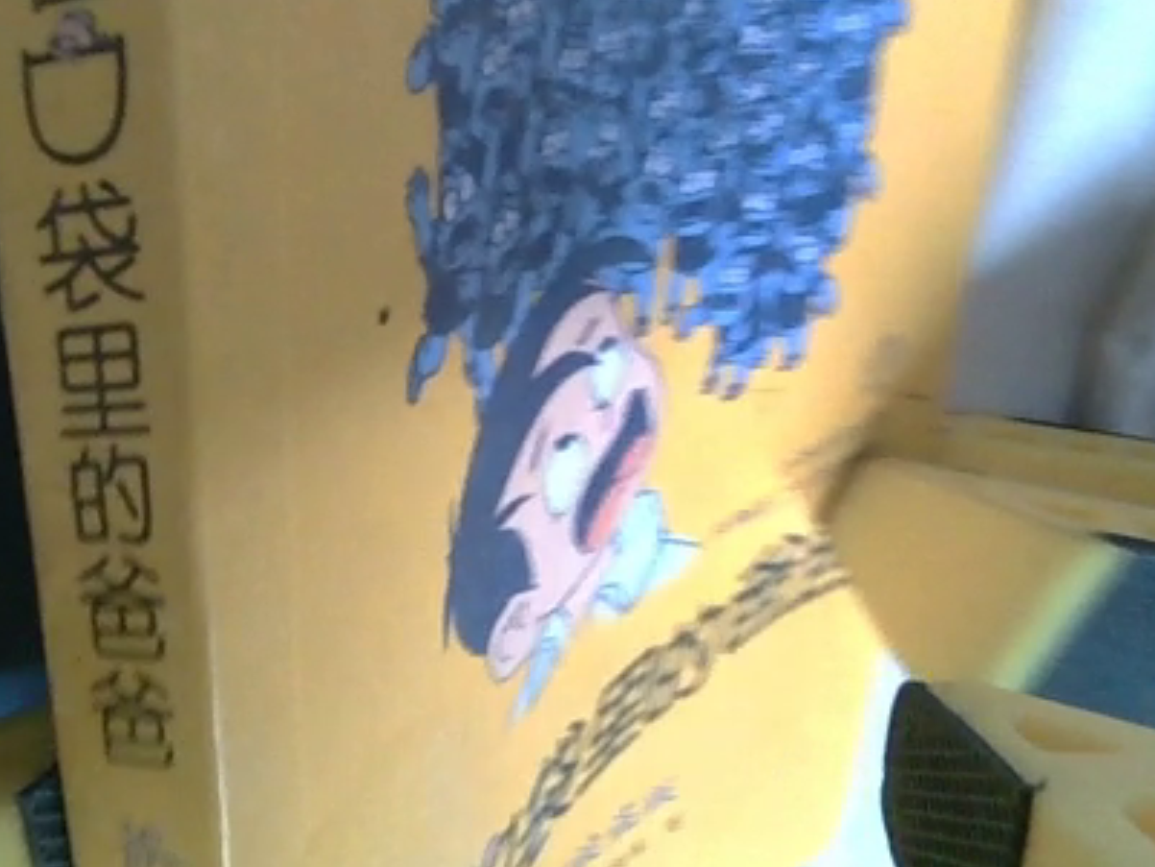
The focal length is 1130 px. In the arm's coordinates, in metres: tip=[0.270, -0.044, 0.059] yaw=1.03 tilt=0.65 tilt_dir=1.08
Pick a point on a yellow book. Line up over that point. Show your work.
Yellow book: pixel (266, 214)
Spot straight below the gripper: (485, 698)
Offset right in the image ≈ -0.018 m
Offset up in the image ≈ 0.050 m
Image right, in the arm's axes = (cos(yaw), sin(yaw)) = (cos(1.03), sin(1.03)) = (0.515, 0.857)
Image up, in the arm's axes = (-sin(yaw), cos(yaw)) = (-0.857, 0.515)
Move = offset right × image right + offset up × image up = -0.018 × (0.515, 0.857) + 0.050 × (-0.857, 0.515) = (-0.052, 0.010) m
Goal = tip + move = (0.270, -0.044) + (-0.052, 0.010) = (0.218, -0.034) m
Distance to move = √((-0.052)² + 0.010²) = 0.053 m
Lined up to begin with (within 0.02 m)? 0.053 ≥ 0.02, so no
